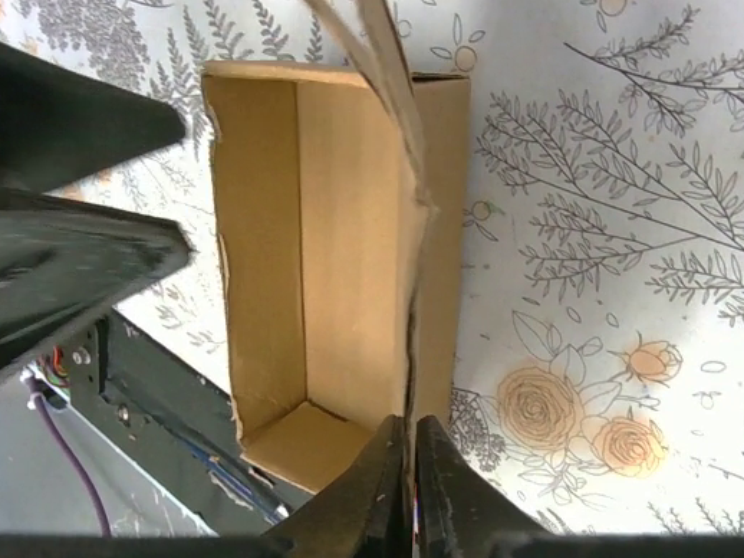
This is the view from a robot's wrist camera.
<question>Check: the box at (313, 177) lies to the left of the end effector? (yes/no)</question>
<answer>yes</answer>
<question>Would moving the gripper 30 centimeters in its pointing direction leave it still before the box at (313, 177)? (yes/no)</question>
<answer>no</answer>
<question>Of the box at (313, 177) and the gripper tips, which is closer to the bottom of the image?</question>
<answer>the gripper tips</answer>
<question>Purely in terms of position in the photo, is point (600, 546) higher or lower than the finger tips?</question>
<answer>lower</answer>
